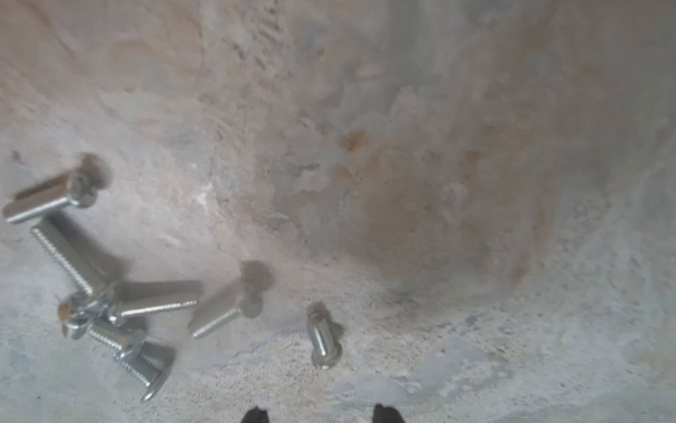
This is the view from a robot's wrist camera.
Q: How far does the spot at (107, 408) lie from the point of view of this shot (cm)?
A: 12.9cm.
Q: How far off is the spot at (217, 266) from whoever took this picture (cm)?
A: Close to 10.1cm.
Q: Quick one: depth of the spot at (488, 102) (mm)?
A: Somewhere near 83mm.
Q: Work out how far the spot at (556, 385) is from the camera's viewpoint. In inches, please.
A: 5.1in or so.
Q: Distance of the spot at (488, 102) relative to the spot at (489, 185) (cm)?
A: Best guess: 1.9cm.
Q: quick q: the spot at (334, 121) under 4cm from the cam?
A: no
